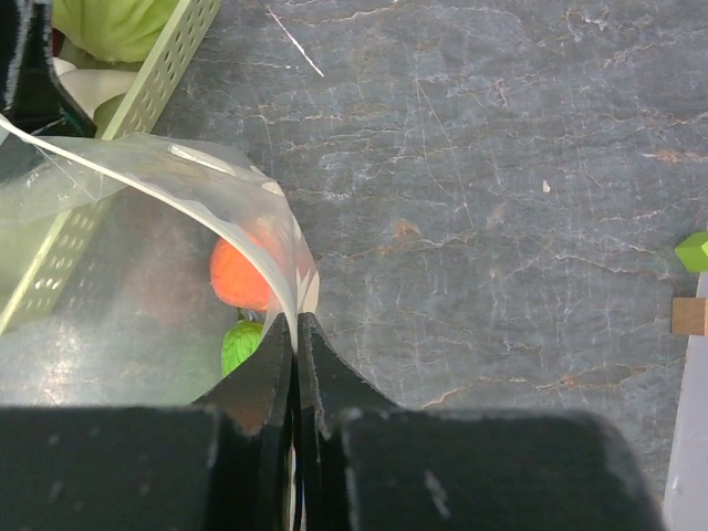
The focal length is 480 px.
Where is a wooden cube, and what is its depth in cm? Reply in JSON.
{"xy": [701, 315], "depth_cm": 36.8}
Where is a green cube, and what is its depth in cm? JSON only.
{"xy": [705, 251], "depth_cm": 37.3}
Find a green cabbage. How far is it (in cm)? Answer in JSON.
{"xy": [112, 28], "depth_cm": 28.5}
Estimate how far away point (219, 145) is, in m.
0.349
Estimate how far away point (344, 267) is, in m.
0.365
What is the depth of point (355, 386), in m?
0.088
